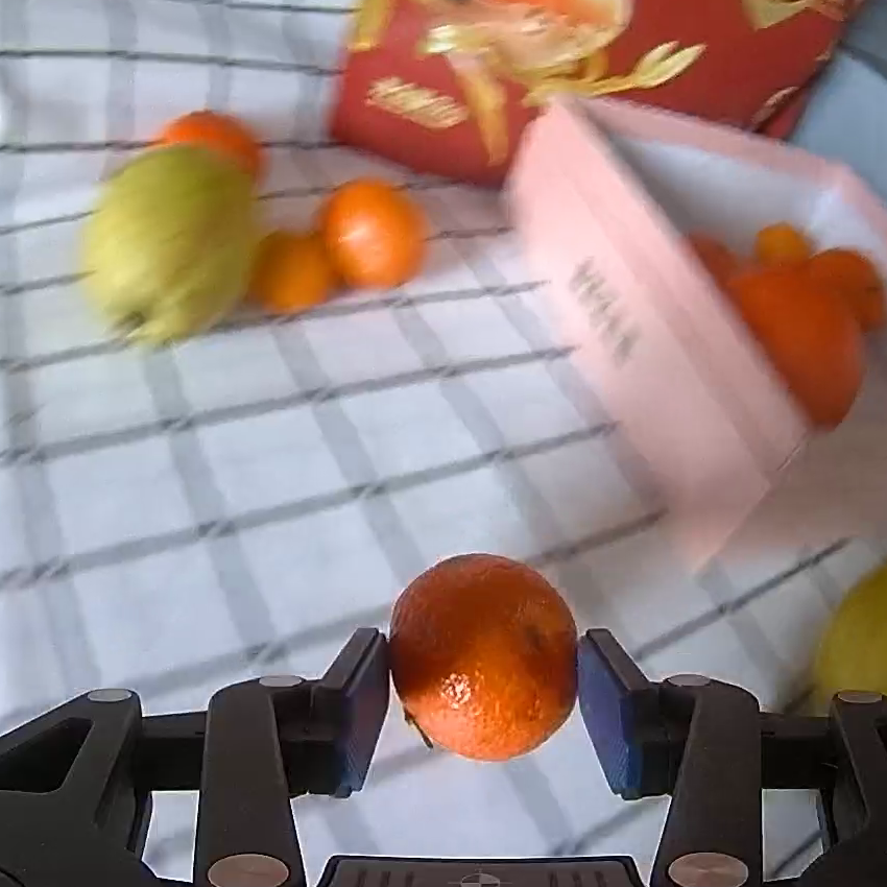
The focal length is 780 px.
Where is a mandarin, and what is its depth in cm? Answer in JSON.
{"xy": [483, 657], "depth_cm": 12.9}
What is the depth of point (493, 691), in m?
0.127
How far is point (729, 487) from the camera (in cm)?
23.2
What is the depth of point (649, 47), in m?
0.313
